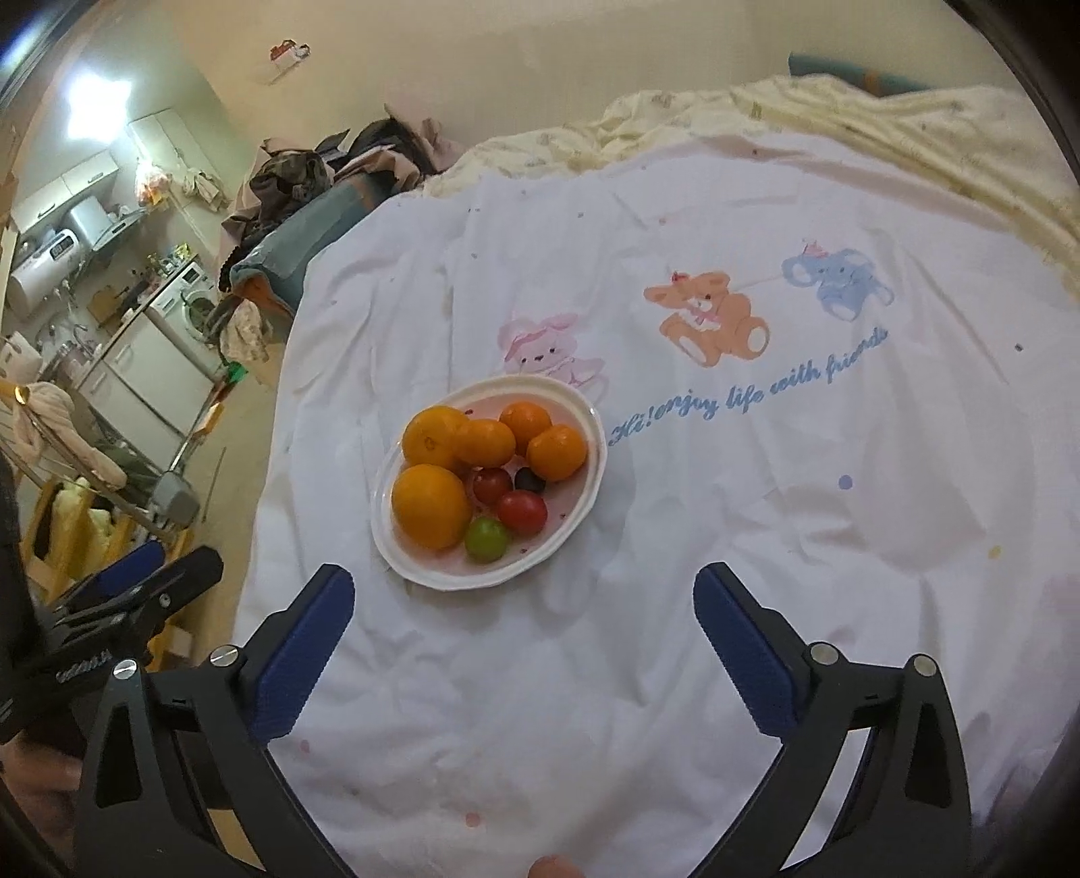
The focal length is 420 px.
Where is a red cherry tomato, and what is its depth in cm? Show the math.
Location: (523, 510)
Edges: (503, 495), (543, 528)
Size in pixels = sqrt((543 - 503)^2 + (528 - 495)^2) = 52 px
Real size ≈ 3.6 cm
Depth = focal length * real size / size in pixels = 420 * 3.6 / 52 = 29.1 cm
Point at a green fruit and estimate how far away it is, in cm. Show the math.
Location: (485, 537)
Edges: (476, 560), (496, 519)
Size in pixels = sqrt((496 - 476)^2 + (560 - 519)^2) = 46 px
Real size ≈ 3.2 cm
Depth = focal length * real size / size in pixels = 420 * 3.2 / 46 = 29.2 cm
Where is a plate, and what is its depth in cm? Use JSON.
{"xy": [444, 571], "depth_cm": 28.6}
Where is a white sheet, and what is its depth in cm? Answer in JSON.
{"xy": [478, 699], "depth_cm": 22.8}
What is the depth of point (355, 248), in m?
0.609
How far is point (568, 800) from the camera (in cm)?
16.5
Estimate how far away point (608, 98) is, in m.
1.130
